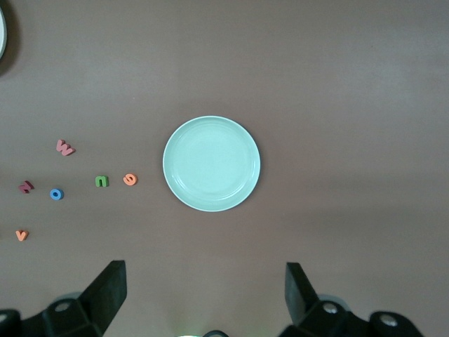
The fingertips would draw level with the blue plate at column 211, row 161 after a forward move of 0.41 m.
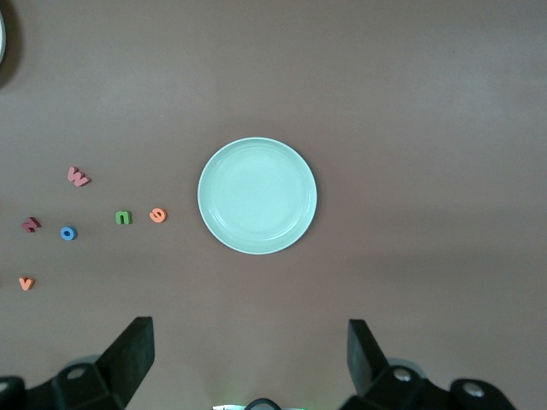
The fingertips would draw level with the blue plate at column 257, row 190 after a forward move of 0.41 m.
